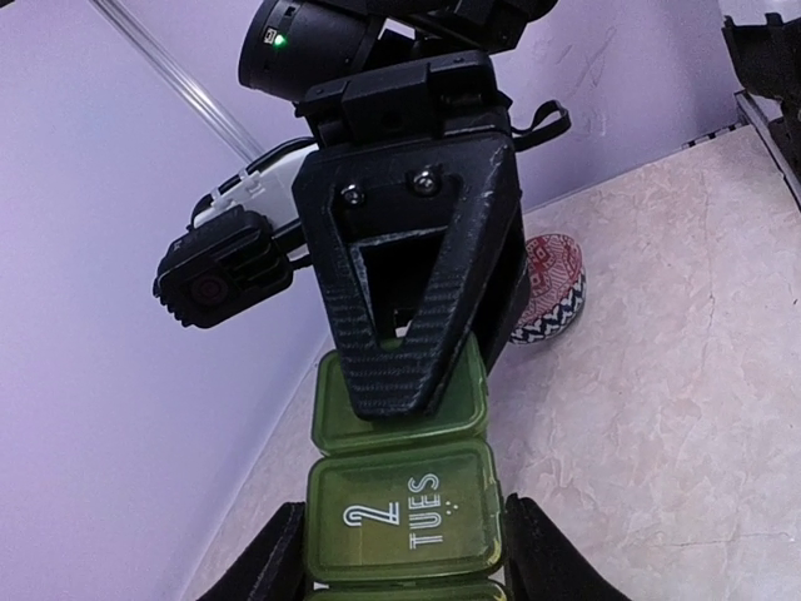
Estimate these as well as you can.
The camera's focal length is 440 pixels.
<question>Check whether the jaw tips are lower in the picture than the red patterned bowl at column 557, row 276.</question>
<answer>Yes.</answer>
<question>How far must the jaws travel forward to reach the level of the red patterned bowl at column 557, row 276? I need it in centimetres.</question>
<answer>31.7 cm.</answer>
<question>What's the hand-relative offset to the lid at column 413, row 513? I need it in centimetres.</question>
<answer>Right: 0.1 cm, up: 1.1 cm, back: 0.6 cm.</answer>
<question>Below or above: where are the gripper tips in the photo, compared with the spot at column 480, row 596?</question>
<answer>Above.</answer>
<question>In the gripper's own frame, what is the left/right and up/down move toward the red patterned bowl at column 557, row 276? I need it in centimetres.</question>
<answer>Right: 15.1 cm, down: 7.2 cm.</answer>
